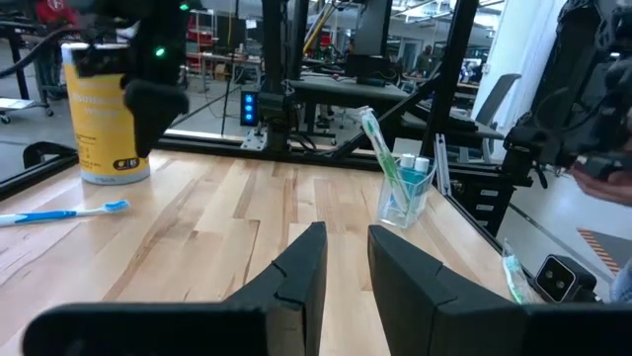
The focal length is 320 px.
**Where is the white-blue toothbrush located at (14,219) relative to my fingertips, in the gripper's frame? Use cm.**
Left: 36.1 centimeters, down: 11.0 centimeters, forward: 22.9 centimeters.

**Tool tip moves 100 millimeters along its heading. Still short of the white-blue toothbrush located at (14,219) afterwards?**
Yep.

